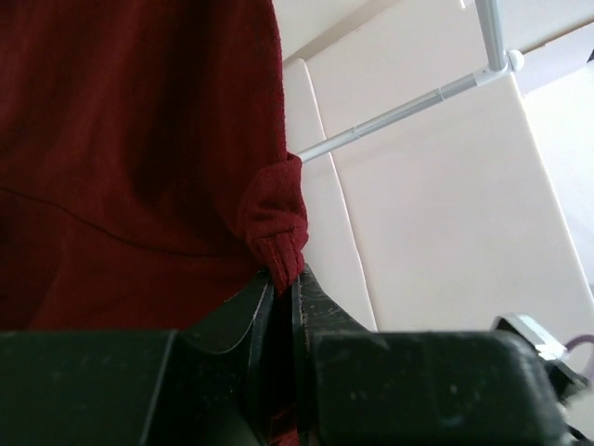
[INFO] further back: the surface at column 495, row 123 or the surface at column 202, row 294: the surface at column 495, row 123
[INFO] camera depth of the surface at column 230, row 132: 15.4 centimetres
[INFO] real distance the surface at column 230, row 132 to the surface at column 424, row 75: 66.4 centimetres
[INFO] Euclidean the surface at column 337, row 215–the surface at column 495, row 123: 35.6 centimetres
[INFO] measured depth of the surface at column 545, row 242: 63.0 centimetres
